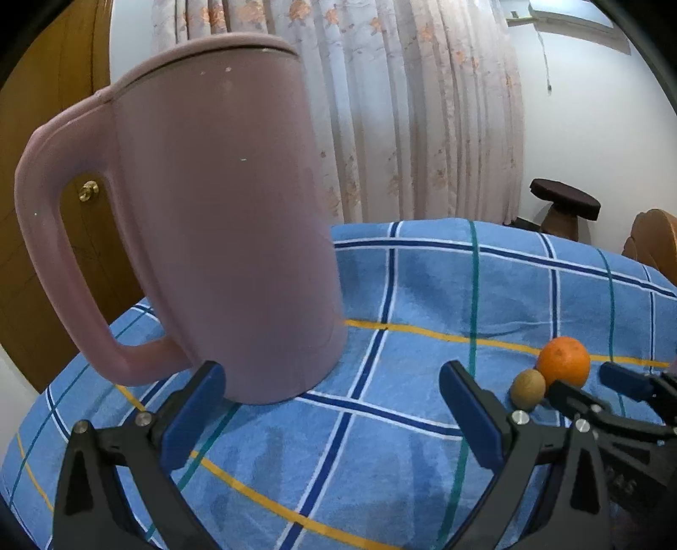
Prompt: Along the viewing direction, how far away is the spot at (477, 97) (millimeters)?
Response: approx. 1051 mm

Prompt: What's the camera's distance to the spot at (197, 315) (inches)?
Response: approx. 4.8 in

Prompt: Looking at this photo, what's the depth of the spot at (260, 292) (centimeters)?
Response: approx. 12.8 cm

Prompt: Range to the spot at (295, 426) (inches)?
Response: approx. 5.9 in

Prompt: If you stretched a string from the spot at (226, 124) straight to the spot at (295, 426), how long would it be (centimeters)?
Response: approx. 17.0 cm

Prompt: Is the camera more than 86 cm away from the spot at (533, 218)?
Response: yes

